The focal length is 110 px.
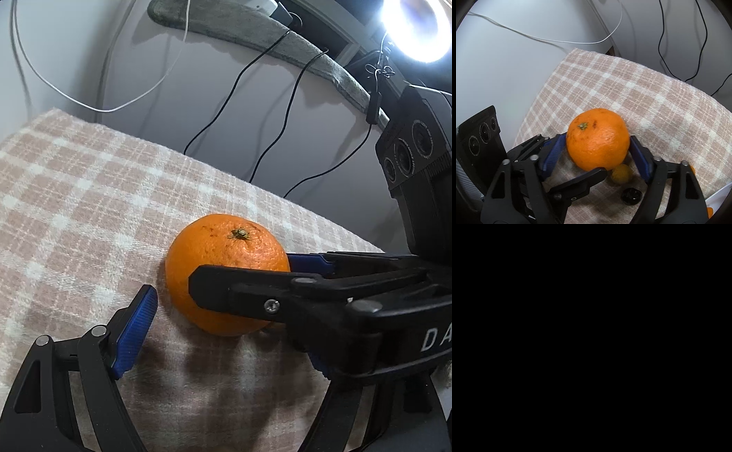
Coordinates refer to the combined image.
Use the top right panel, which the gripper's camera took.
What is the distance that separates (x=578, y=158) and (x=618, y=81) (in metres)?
0.123

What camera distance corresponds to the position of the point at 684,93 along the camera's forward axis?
105 millimetres

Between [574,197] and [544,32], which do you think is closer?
[574,197]

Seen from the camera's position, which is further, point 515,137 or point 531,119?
point 515,137

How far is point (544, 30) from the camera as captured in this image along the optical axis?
0.194 meters

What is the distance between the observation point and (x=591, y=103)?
0.169 m

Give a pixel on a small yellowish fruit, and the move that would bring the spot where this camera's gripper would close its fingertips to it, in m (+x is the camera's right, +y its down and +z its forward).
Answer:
[622,173], offset (0.028, 0.033, -0.033)

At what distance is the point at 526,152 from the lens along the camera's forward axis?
0.385 feet

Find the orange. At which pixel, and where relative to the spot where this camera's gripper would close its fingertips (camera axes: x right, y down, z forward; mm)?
(597,140), offset (2, -9, -39)

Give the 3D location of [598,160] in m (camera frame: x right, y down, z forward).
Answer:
(0.004, 0.047, 0.087)

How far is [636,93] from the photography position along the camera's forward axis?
139mm

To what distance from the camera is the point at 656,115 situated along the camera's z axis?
0.384ft

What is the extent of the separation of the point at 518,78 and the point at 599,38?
0.298 m

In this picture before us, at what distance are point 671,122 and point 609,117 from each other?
80 millimetres

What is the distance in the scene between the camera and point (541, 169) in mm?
62

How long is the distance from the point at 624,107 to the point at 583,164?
90 millimetres

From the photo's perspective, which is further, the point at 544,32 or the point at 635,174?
the point at 544,32

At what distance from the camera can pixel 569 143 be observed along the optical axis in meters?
0.103

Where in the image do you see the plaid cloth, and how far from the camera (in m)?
(654, 106), 0.121 m

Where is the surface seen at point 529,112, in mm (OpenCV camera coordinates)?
(-183, 9, 258)
